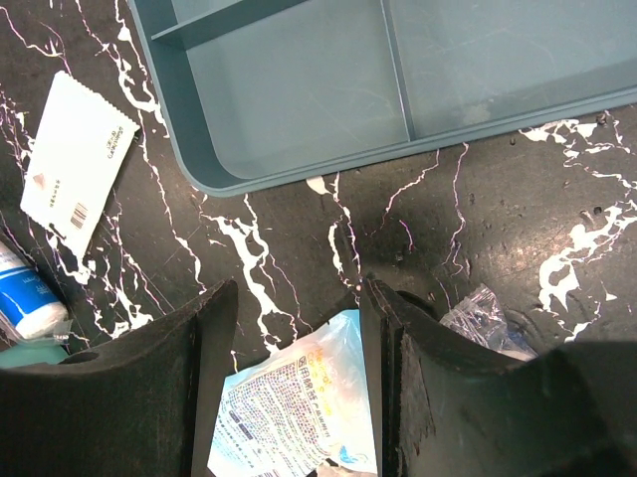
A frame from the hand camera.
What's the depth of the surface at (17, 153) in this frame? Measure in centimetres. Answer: 25.4 centimetres, roughly.
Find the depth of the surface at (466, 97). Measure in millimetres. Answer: Somewhere near 167 millimetres.
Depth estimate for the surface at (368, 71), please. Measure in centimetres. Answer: It's roughly 17.5 centimetres from the lens.
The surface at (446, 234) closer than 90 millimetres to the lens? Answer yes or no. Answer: no
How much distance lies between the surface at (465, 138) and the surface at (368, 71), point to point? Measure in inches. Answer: Just about 2.3 inches.
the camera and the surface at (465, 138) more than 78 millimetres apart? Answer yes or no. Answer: yes
